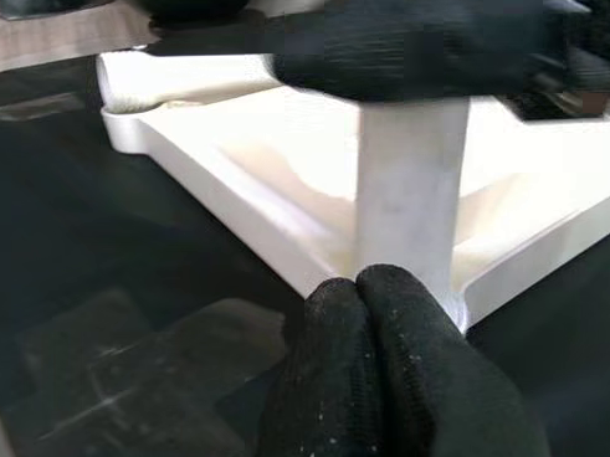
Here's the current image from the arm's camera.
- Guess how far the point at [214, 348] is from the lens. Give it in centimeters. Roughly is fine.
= 22
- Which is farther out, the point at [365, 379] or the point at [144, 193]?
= point at [144, 193]
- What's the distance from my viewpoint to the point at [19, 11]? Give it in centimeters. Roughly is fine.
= 96
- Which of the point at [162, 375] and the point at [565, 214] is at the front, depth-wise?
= point at [162, 375]
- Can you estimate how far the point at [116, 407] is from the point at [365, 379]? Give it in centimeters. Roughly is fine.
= 16
